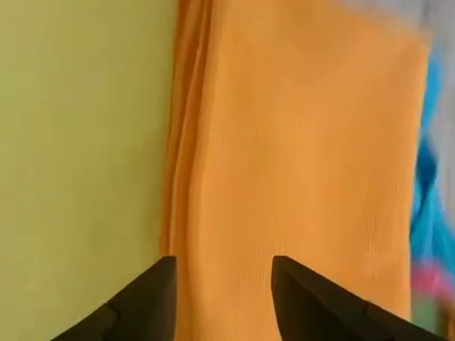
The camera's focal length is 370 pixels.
For the TCP to aim directly at the orange towel at (300, 84), the required in-plane correction is four centimetres to the right and five centimetres up.
Looking down the gripper's axis, the fingertips are behind the orange towel at (300, 84) by nine centimetres.
